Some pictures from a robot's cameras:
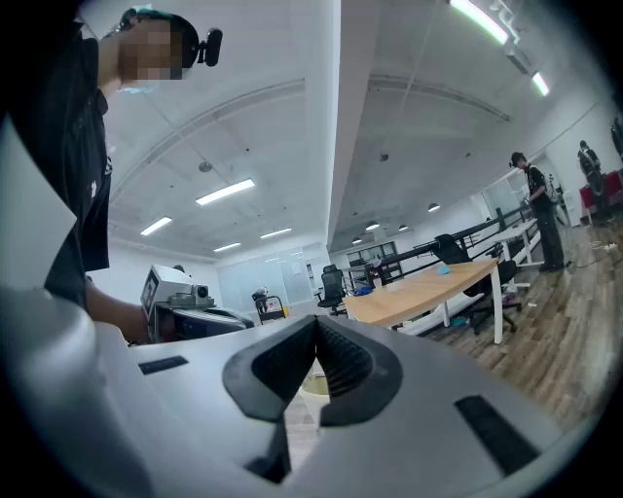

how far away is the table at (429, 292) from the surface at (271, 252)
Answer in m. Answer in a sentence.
The distance is about 6.09 m.
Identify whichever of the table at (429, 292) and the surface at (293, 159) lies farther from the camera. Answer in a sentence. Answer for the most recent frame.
The surface at (293, 159) is farther.
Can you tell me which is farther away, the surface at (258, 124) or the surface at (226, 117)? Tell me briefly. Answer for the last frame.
the surface at (258, 124)
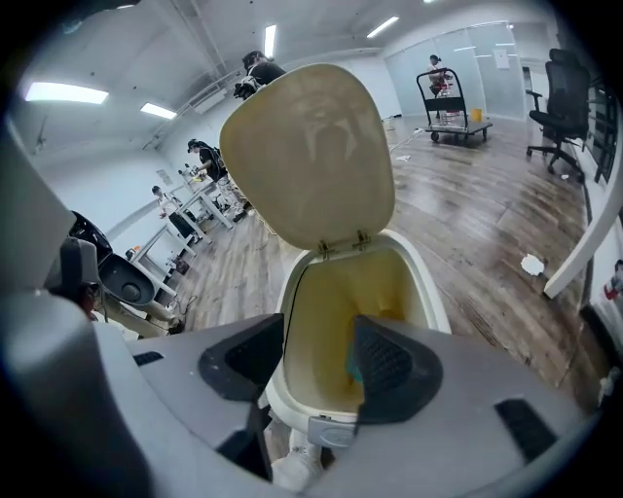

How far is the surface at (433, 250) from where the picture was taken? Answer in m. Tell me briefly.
Depth: 0.58 m.
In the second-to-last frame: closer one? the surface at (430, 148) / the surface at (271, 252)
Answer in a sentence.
I'd say the surface at (430, 148).
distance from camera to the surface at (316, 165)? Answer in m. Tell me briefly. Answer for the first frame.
Looks like 3.45 m.
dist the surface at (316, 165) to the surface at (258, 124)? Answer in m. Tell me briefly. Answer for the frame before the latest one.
Best guess: 1.76 m.
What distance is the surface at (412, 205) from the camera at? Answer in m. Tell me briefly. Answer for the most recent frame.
Looks like 0.83 m.
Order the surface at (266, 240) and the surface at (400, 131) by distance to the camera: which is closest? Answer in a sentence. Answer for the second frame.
The surface at (266, 240) is closer.
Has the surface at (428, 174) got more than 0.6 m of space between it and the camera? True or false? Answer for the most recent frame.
true
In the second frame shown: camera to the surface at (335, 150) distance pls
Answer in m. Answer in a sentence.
I'd estimate 0.16 m.
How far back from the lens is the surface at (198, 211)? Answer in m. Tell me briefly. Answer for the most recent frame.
3.56 m, roughly.
